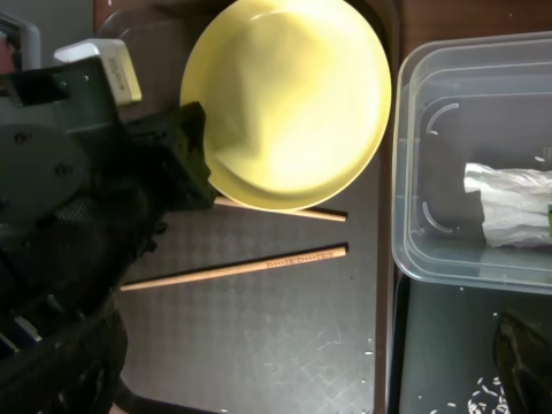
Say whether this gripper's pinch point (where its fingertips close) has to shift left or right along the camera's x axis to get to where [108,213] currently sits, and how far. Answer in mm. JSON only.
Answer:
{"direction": "left", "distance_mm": 94}

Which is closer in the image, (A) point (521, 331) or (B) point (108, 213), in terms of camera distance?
(A) point (521, 331)

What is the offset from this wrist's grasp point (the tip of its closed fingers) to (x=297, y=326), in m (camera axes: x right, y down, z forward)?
(0.012, 0.072, 0.240)

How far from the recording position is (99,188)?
20.6 cm

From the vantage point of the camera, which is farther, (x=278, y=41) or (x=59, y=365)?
(x=278, y=41)

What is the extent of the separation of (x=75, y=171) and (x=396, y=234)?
0.725 feet

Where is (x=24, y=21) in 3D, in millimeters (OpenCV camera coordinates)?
(-220, -164, 343)

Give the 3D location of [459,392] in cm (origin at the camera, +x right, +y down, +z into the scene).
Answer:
(14.8, 15.0, 28.8)

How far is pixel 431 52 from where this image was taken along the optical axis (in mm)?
271

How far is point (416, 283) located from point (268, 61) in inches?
8.99

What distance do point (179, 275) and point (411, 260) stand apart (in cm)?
22.2

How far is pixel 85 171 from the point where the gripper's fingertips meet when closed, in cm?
13.1

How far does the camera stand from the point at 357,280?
0.31 m

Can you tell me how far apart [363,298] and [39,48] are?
367mm

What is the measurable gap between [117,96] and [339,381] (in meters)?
0.28

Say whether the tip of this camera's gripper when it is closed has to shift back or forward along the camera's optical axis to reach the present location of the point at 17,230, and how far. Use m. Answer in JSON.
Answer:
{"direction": "forward", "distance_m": 0.064}

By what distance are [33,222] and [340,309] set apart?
0.24 metres

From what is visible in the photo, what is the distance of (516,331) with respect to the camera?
8.4 cm

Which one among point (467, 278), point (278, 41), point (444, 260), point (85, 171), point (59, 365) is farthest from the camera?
point (278, 41)

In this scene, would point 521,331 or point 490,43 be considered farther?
point 490,43

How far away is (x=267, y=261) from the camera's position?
342mm

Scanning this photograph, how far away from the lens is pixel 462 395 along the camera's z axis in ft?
0.94

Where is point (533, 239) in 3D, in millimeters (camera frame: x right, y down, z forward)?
(183, 23, 251)

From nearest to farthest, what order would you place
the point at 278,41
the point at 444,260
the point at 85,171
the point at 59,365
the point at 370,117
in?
1. the point at 59,365
2. the point at 85,171
3. the point at 444,260
4. the point at 370,117
5. the point at 278,41

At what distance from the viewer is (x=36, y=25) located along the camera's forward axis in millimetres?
351

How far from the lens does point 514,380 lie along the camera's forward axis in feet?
0.28

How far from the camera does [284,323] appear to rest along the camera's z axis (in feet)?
1.11
